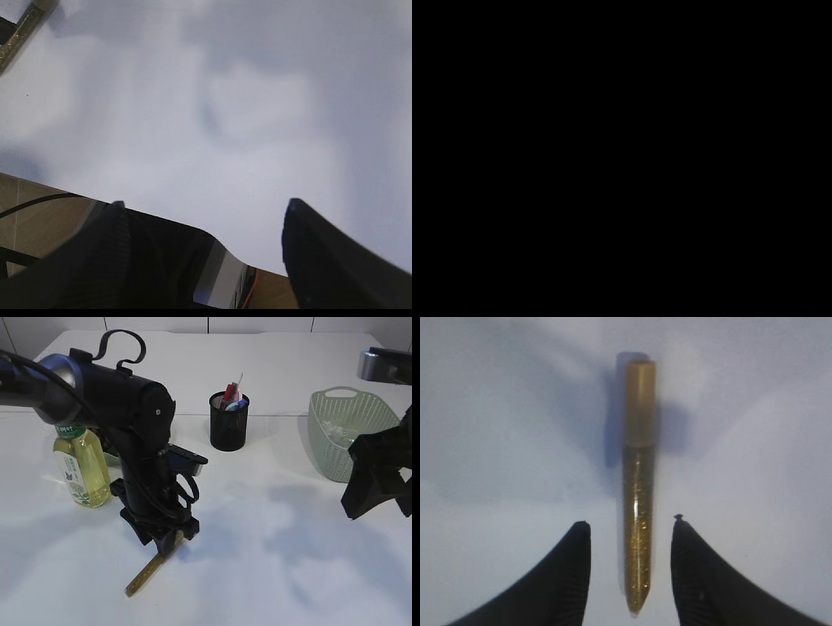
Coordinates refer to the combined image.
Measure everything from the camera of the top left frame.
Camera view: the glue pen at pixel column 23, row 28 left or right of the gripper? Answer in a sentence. Relative to my fingers, the glue pen at pixel column 23, row 28 is on my left.
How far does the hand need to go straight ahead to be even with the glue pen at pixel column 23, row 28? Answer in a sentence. The fingertips would come level with the glue pen at pixel column 23, row 28 after a forward move of 24.7 centimeters.
